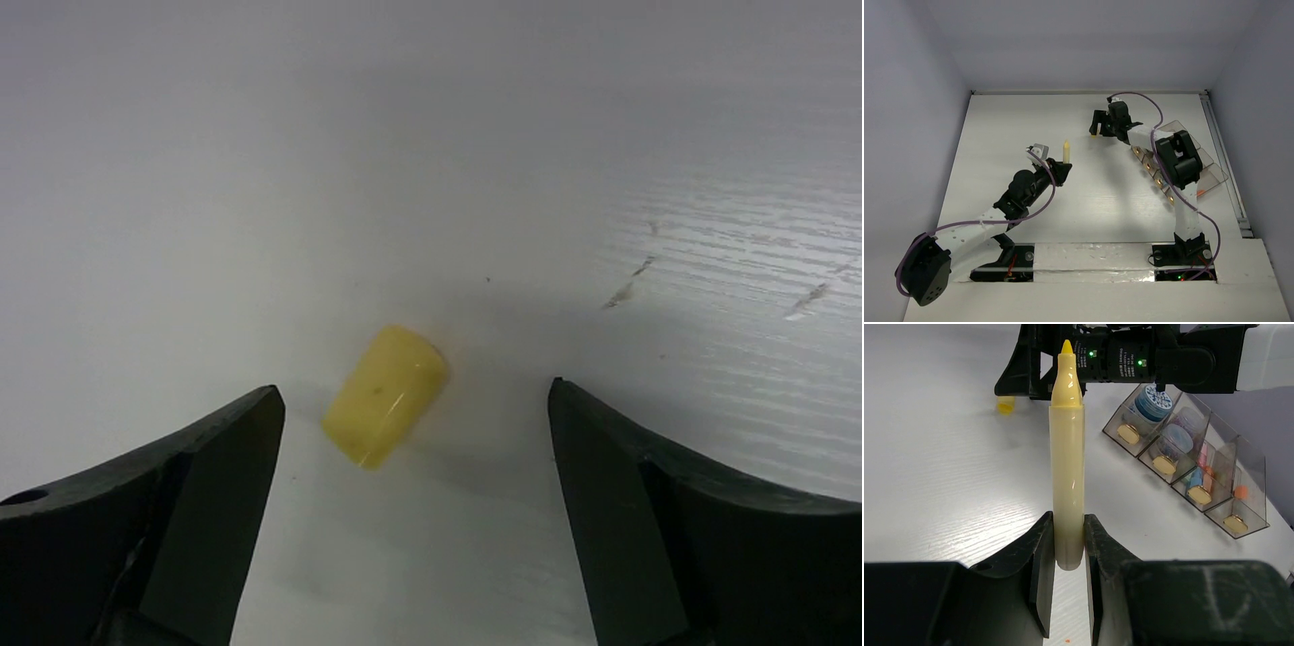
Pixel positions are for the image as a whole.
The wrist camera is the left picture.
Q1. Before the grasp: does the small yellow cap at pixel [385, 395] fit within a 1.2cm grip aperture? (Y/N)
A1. N

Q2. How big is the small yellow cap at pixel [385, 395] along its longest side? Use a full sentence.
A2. The overall length of the small yellow cap at pixel [385, 395] works out to 4.1cm.

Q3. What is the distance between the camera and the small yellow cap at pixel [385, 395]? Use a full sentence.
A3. Measured from the camera, the small yellow cap at pixel [385, 395] is 15.5cm away.

